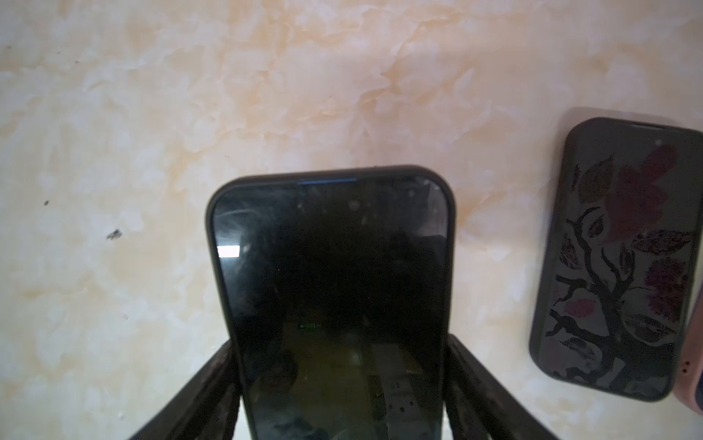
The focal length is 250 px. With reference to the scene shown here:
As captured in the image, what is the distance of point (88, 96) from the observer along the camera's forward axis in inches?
7.70

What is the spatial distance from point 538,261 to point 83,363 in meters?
0.336

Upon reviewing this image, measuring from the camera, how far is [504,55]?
16.5 cm

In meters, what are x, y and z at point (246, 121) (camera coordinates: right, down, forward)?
(-0.069, -0.060, 0.182)

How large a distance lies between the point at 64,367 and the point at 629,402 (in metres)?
0.393

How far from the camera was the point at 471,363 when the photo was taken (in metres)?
0.075

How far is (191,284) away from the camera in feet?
0.598

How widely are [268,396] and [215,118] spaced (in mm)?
173

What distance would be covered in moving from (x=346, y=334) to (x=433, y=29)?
18.8 cm

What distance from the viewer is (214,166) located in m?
0.184

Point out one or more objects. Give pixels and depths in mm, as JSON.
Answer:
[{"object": "dark glossy slab", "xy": [616, 263], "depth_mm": 148}, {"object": "phone", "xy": [330, 266], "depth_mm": 81}]

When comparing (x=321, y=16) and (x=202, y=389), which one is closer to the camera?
(x=202, y=389)

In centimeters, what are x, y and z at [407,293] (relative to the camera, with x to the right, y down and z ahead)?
(2.2, 2.6, 8.2)

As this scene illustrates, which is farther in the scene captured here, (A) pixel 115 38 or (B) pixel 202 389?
(A) pixel 115 38

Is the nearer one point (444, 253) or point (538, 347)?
point (444, 253)

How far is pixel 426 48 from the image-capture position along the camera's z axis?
0.557ft

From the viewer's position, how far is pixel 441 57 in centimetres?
16.9

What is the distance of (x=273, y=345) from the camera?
0.085 meters
